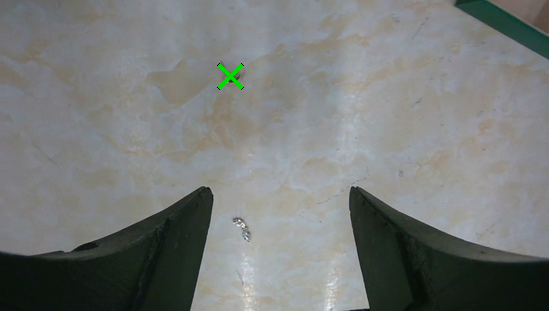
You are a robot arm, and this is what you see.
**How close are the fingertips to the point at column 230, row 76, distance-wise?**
0.102 m

